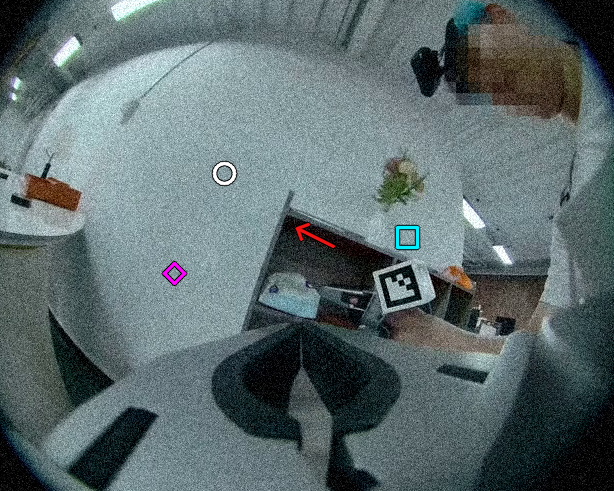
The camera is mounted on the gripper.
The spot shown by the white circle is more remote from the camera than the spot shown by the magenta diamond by 2.4 inches.
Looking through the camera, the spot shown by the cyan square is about 21.9 inches away.
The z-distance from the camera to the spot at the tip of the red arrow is 16.5 inches.
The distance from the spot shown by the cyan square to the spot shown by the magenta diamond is 33.5 inches.
